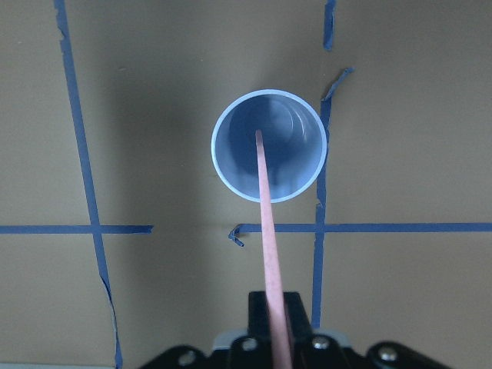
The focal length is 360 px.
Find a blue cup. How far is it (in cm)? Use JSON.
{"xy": [290, 126], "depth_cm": 33.9}
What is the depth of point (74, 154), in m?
0.362
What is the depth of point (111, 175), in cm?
36.7
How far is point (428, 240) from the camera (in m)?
0.372
